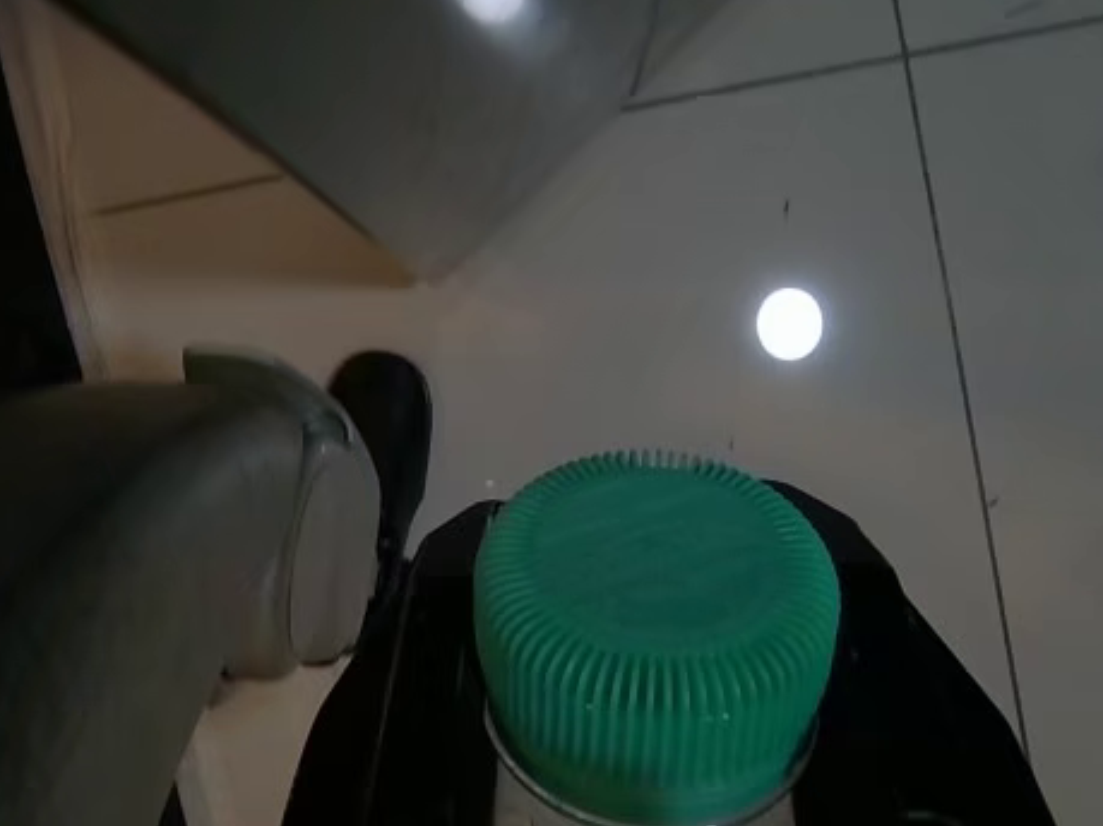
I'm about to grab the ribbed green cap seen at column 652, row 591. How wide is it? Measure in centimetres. About 2.6 cm across.
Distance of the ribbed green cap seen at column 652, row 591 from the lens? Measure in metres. That's 0.071 m.
